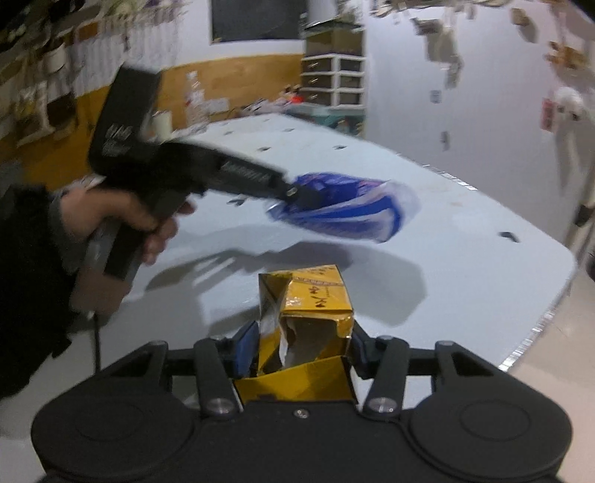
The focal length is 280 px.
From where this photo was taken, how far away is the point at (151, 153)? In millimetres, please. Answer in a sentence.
From the viewpoint of this photo, the point at (151, 153) is 146 mm away.

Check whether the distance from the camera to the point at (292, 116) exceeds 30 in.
Yep.

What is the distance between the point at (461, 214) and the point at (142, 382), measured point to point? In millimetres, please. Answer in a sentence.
From the point at (461, 214) to the point at (142, 382) it is 385 mm.

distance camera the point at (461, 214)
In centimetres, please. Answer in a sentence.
Seen from the camera, the point at (461, 214) lies at a depth of 33.0 cm.

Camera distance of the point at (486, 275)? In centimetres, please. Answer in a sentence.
Looking through the camera, the point at (486, 275) is about 23.0 cm away.

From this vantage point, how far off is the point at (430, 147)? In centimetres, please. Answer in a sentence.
The camera sees the point at (430, 147) at a depth of 102.1 cm.

